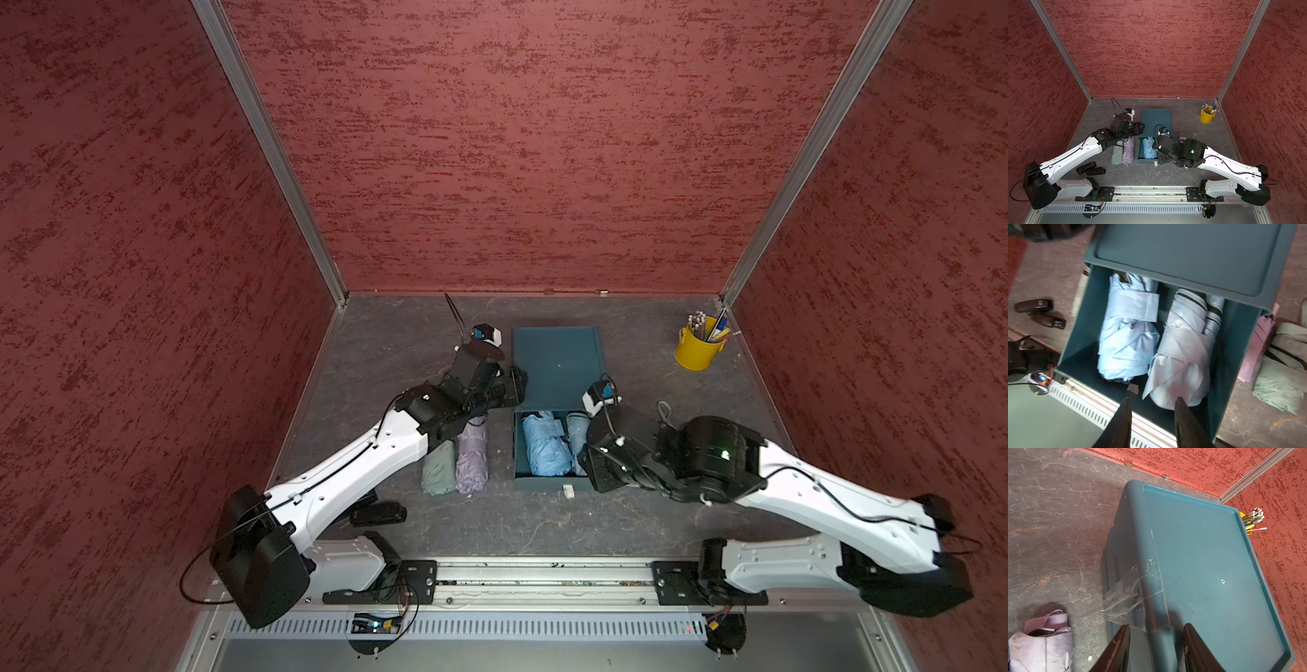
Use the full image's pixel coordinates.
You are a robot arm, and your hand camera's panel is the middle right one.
Determine the left-right offset of the pink umbrella near 1259,338 from the fingertips. Answer in m. Digits only. Count right as positive.

0.226

